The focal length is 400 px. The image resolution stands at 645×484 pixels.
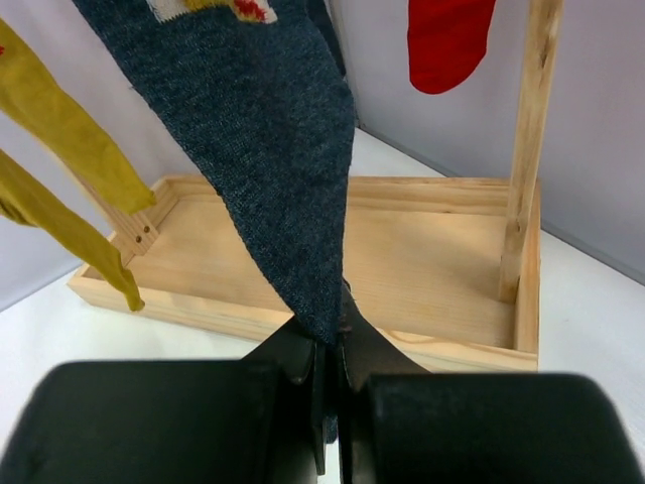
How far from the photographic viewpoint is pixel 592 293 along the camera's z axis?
388 mm

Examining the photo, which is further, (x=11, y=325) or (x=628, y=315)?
(x=11, y=325)

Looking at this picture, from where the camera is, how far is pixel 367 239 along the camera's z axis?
1.670 ft

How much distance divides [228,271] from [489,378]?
522 mm

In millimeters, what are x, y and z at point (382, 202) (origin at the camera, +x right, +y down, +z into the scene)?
(73, -54, 529)

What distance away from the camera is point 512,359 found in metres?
0.313

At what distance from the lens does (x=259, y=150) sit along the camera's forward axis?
8.7 cm

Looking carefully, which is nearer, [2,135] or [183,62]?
[183,62]

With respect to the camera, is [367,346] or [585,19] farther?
[585,19]

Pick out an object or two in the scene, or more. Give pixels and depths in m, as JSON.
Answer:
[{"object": "red sock", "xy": [443, 40], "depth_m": 0.376}]

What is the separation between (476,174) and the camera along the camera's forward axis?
1.890 ft

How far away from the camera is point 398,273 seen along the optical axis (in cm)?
45.9

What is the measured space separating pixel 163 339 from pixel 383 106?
0.512 meters

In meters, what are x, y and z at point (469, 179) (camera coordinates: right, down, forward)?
(0.169, -0.075, 0.471)

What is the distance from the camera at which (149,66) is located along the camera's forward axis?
2.99 inches

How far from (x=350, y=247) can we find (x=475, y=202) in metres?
0.163

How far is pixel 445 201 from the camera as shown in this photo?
0.490 meters

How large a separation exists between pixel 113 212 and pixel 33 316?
20.8 centimetres
